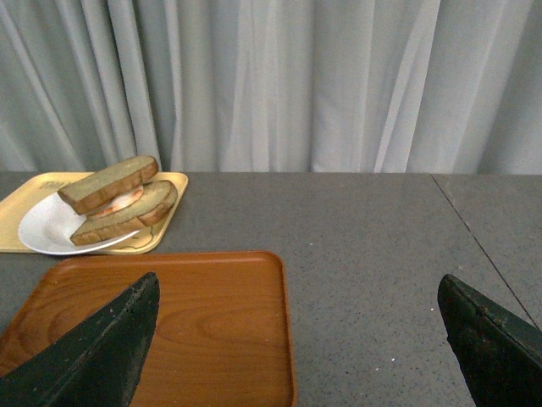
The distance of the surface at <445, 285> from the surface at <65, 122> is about 734 millimeters.
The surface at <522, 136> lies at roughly 607 millimeters from the camera.
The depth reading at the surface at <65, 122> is 647 millimeters.
